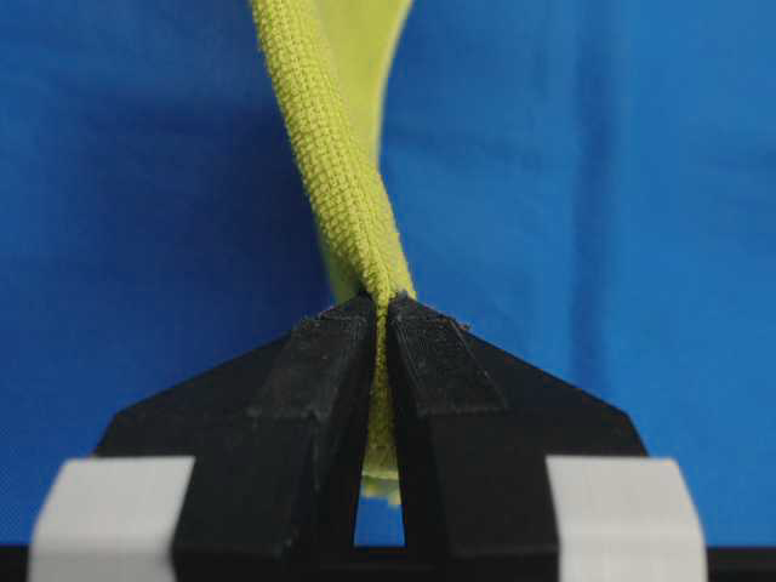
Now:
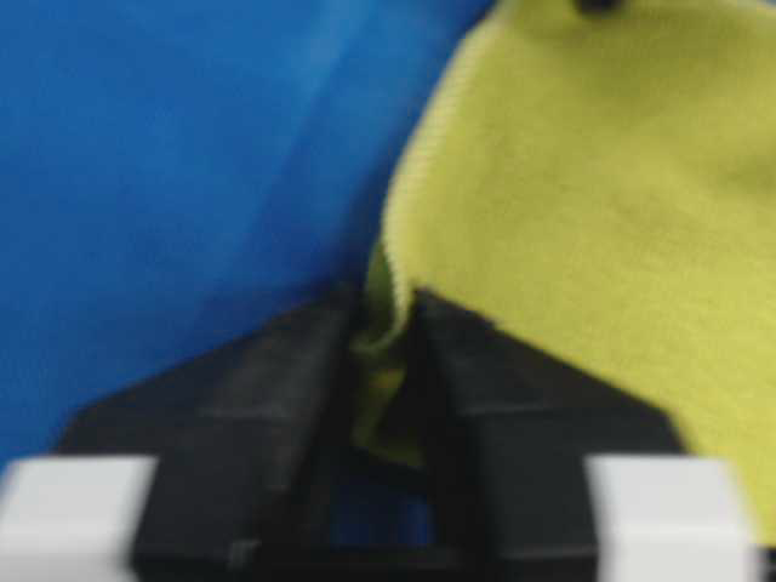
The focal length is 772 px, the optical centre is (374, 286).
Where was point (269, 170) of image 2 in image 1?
out of view
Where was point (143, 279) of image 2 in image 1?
out of view
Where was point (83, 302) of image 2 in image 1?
out of view
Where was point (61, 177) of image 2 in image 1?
out of view
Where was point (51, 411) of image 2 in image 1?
out of view
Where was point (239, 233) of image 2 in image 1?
out of view
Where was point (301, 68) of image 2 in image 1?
out of view
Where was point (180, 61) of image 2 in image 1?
out of view
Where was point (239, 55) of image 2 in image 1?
out of view
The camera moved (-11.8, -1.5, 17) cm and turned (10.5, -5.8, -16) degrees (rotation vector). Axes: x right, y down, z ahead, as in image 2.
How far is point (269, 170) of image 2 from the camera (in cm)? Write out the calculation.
Match in image 1: out of view, so can't triangulate
Depth by eye ~ 16.1 cm
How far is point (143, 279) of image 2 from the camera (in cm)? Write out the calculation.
Match in image 1: out of view, so can't triangulate
Depth by eye ~ 15.1 cm
